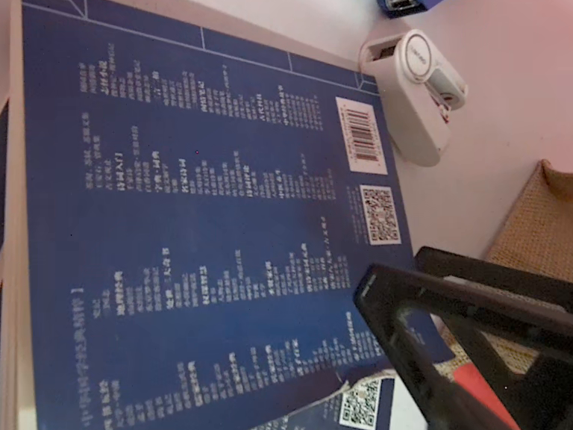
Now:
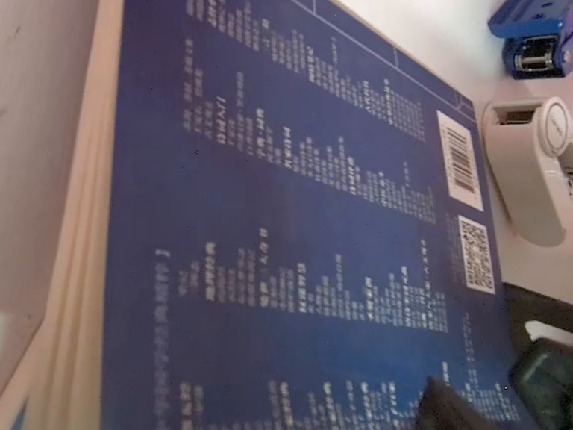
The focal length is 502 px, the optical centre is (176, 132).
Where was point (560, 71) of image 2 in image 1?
[423, 6]
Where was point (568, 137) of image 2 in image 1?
[434, 64]
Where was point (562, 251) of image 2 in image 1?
[458, 174]
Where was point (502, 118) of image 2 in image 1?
[375, 55]
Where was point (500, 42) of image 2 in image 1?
out of view
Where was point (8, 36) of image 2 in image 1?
out of view
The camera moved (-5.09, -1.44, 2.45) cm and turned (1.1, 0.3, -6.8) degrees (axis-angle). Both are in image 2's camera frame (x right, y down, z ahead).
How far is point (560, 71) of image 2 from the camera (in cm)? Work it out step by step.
In image 1: (423, 6)
Lens distortion: small, but non-square pixels can throw off triangulation
Depth ≈ 24.3 cm
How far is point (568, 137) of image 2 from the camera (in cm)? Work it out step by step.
In image 1: (434, 64)
Lens distortion: small
Corrected for the turn = (434, 64) rotated by (-1.1, -0.3, 6.8) degrees = (436, 105)
Parallax in x = 436 - 568 = -132 px
Pixels from centre = 436 - 176 = 260 px
Depth = (focal length * move right - pixels from centre * move ahead) / parallax = (502 * (-5.09) - 260 * 2.45) / (-132) = (-2555.18 - 637) / (-132) = -3192.18 / (-132) = 24.2 cm
